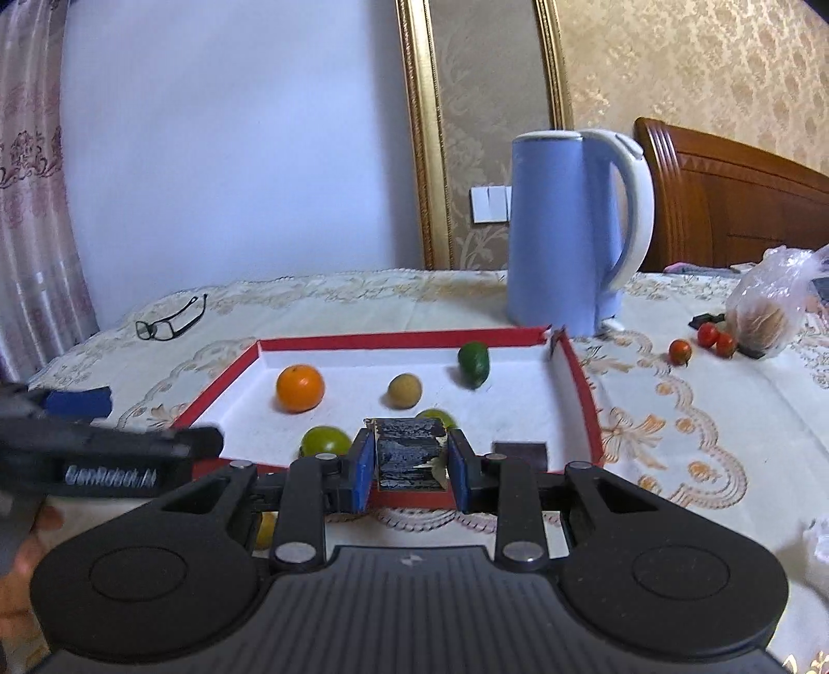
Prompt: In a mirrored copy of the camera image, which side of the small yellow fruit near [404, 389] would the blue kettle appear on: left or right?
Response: left

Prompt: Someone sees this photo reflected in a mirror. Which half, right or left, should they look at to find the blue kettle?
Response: left

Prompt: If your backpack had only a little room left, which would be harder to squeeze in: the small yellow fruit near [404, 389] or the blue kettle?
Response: the blue kettle

